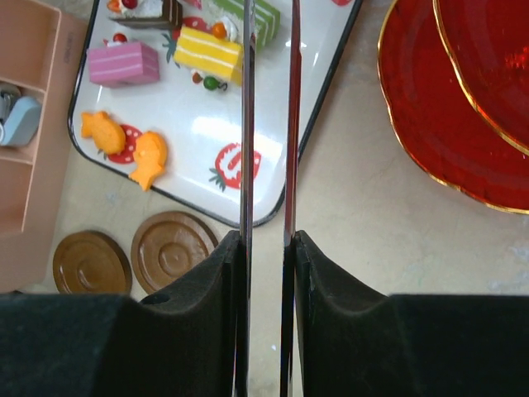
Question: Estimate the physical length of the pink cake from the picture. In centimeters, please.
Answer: 7.2 cm

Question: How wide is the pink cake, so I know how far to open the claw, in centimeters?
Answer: 3.7 cm

